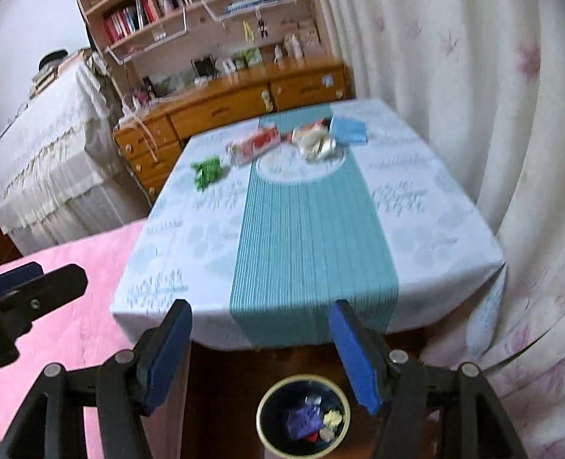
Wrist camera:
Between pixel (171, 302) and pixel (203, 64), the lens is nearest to pixel (171, 302).
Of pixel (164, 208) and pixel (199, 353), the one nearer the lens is pixel (164, 208).
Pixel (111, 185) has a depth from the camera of 121.1 centimeters.
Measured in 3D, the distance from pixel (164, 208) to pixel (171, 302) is 26.7 centimeters.
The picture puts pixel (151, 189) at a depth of 135.7 centimeters.
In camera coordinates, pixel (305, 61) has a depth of 111.3 centimeters.
